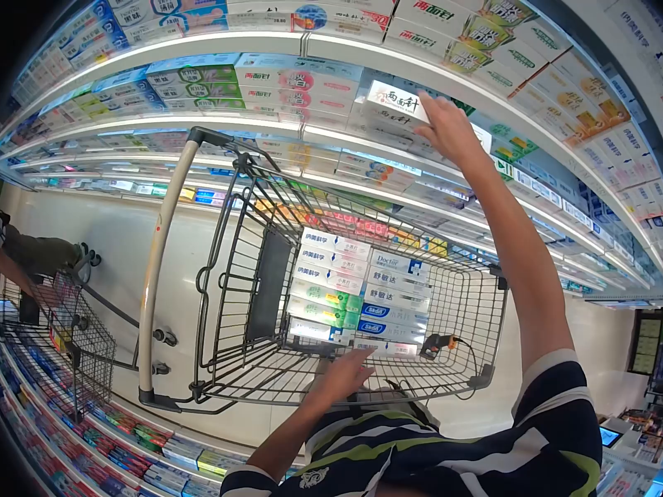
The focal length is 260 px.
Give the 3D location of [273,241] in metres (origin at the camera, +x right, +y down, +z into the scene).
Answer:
(-0.145, -0.019, 0.625)

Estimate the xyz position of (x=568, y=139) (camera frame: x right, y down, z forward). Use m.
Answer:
(0.425, -0.217, 0.279)

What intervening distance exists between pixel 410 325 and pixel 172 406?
2.493 feet

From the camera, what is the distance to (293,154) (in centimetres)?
68.0

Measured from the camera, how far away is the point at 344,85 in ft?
1.24

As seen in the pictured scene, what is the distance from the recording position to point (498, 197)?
27.4cm

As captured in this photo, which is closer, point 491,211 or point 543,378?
point 543,378

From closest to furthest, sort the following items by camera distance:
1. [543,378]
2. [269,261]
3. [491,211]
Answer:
[543,378] < [491,211] < [269,261]

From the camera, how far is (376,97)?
13.08 inches

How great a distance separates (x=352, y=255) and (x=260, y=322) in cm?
36.6

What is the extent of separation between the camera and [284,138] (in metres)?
0.60

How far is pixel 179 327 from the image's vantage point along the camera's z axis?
1382 millimetres

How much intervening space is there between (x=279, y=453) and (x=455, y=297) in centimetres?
81.0

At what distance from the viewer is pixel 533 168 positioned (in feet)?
1.73

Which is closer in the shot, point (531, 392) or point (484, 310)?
point (531, 392)

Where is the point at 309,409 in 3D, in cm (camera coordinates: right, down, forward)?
(-4.6, 28.0, 38.2)

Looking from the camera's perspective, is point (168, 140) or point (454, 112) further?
point (168, 140)

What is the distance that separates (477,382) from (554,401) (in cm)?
50.9

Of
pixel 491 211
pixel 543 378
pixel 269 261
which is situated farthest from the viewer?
pixel 269 261

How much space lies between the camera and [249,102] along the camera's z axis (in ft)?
1.53

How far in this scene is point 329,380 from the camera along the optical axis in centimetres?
41.7

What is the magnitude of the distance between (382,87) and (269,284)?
524 mm

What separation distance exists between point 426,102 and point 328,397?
0.52 meters
